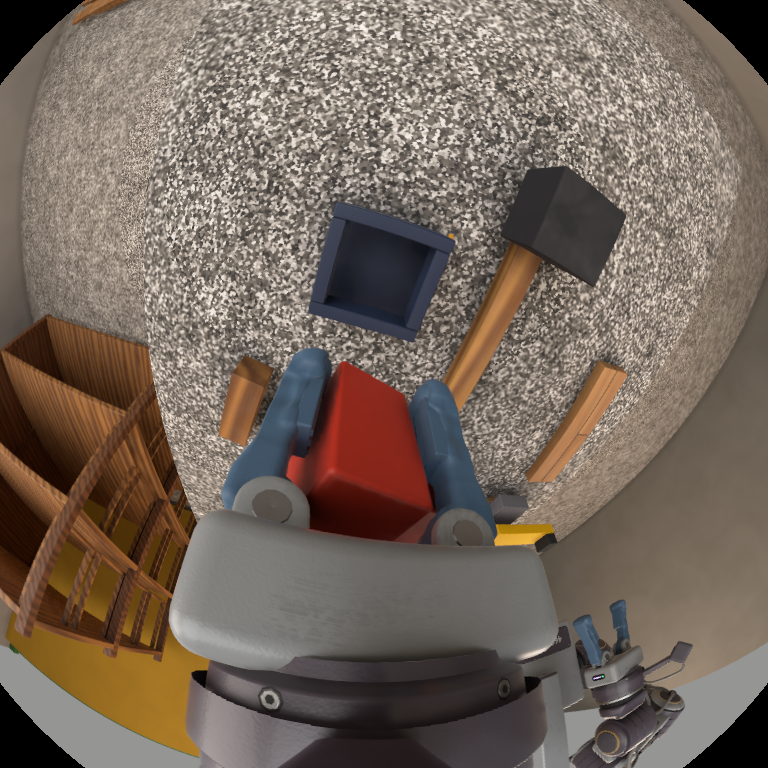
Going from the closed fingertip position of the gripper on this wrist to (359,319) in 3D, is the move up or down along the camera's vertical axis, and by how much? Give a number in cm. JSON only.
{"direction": "up", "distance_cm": 6.9}

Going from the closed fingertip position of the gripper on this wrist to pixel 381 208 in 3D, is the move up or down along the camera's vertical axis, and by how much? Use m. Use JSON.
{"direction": "up", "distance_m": 0.199}

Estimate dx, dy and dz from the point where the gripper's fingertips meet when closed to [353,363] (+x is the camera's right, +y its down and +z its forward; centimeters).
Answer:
(-3.8, -3.0, 28.7)

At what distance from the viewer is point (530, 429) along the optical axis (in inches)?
19.54

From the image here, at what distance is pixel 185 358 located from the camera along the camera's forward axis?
397mm

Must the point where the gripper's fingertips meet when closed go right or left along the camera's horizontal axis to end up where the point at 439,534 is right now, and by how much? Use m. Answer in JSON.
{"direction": "right", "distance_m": 0.019}

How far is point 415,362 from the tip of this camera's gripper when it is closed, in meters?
0.294

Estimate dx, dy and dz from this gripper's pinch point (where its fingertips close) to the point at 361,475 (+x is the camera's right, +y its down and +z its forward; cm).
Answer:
(0.0, 2.2, -5.1)

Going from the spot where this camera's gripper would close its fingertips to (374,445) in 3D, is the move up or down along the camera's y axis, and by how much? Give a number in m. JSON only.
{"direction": "down", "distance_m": 0.017}

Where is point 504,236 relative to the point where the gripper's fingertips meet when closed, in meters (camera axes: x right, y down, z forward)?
(0.136, -0.161, 0.149)

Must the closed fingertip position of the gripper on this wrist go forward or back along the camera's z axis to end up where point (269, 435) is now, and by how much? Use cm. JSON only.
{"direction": "back", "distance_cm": 4.6}

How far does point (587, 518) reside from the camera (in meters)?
2.502

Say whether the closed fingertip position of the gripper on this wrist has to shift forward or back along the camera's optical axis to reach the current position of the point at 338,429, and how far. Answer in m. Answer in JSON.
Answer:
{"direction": "back", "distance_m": 0.041}

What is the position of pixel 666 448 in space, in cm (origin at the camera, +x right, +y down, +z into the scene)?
(268.6, 61.3, 181.8)

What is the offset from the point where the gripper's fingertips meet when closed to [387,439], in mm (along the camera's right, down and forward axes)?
(6, 16, -29)

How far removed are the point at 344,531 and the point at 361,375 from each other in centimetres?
6.3

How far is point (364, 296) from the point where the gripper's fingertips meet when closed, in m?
0.243

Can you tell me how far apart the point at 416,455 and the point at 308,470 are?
0.036m

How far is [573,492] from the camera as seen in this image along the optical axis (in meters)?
2.099

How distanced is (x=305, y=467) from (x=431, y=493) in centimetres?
4.5
